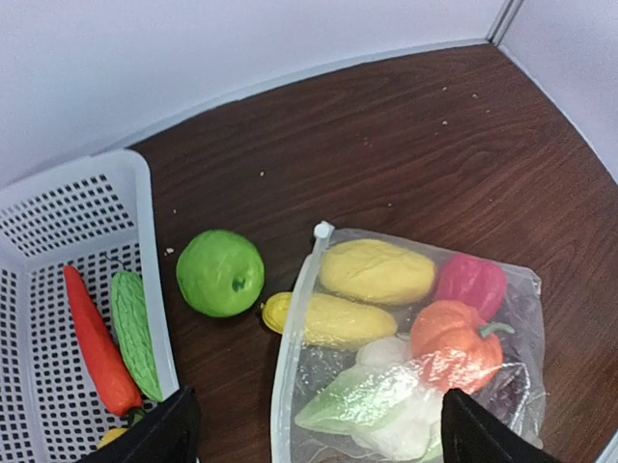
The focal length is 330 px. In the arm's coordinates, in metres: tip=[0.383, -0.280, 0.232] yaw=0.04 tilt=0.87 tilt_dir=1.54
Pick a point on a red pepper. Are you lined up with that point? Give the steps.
Red pepper: at (471, 282)
Spot straight below the gripper: (305, 395)
Offset right in the image ~ 0.152 m
Offset up in the image ~ 0.093 m
Image right, in the arm's axes = (cos(yaw), sin(yaw)) = (cos(0.04), sin(0.04)) = (0.999, 0.040)
Image up, in the arm's axes = (-sin(yaw), cos(yaw)) = (-0.040, 0.999)
Move = offset right * image right + offset up * image up = 0.152 * (0.999, 0.040) + 0.093 * (-0.040, 0.999) = (0.148, 0.099) m
Target = tip + move = (0.383, -0.280) + (0.148, 0.099) = (0.531, -0.181) m
Length of the move = sqrt(0.148**2 + 0.099**2) = 0.178 m
Lined up (within 0.02 m)? 0.178 >= 0.02, so no
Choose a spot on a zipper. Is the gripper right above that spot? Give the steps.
Zipper: at (287, 371)
Spot straight below the gripper: (305, 395)
Offset right in the image ~ -0.013 m
Offset up in the image ~ 0.018 m
Image right, in the arm's axes = (cos(yaw), sin(yaw)) = (cos(0.04), sin(0.04)) = (0.999, 0.040)
Image up, in the arm's axes = (-sin(yaw), cos(yaw)) = (-0.040, 0.999)
Move = offset right * image right + offset up * image up = -0.013 * (0.999, 0.040) + 0.018 * (-0.040, 0.999) = (-0.014, 0.017) m
Target = tip + move = (0.383, -0.280) + (-0.014, 0.017) = (0.369, -0.263) m
Length of the move = sqrt((-0.014)**2 + 0.017**2) = 0.022 m
Lined up (within 0.02 m)? 0.022 >= 0.02, so no
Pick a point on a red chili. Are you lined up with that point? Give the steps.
Red chili: at (97, 342)
Spot straight below the gripper: (305, 395)
Offset right in the image ~ -0.195 m
Offset up in the image ~ 0.027 m
Image right, in the arm's axes = (cos(yaw), sin(yaw)) = (cos(0.04), sin(0.04)) = (0.999, 0.040)
Image up, in the arm's axes = (-sin(yaw), cos(yaw)) = (-0.040, 0.999)
Move = offset right * image right + offset up * image up = -0.195 * (0.999, 0.040) + 0.027 * (-0.040, 0.999) = (-0.196, 0.019) m
Target = tip + move = (0.383, -0.280) + (-0.196, 0.019) = (0.187, -0.261) m
Length of the move = sqrt((-0.196)**2 + 0.019**2) = 0.197 m
Lined up (within 0.02 m)? 0.197 >= 0.02, so no
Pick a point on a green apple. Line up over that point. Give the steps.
Green apple: at (220, 273)
Spot straight below the gripper: (305, 395)
Offset right in the image ~ -0.070 m
Offset up in the image ~ 0.094 m
Image right, in the arm's axes = (cos(yaw), sin(yaw)) = (cos(0.04), sin(0.04)) = (0.999, 0.040)
Image up, in the arm's axes = (-sin(yaw), cos(yaw)) = (-0.040, 0.999)
Move = offset right * image right + offset up * image up = -0.070 * (0.999, 0.040) + 0.094 * (-0.040, 0.999) = (-0.074, 0.091) m
Target = tip + move = (0.383, -0.280) + (-0.074, 0.091) = (0.309, -0.189) m
Length of the move = sqrt((-0.074)**2 + 0.091**2) = 0.117 m
Lined up to begin with (within 0.02 m)? 0.117 >= 0.02, so no
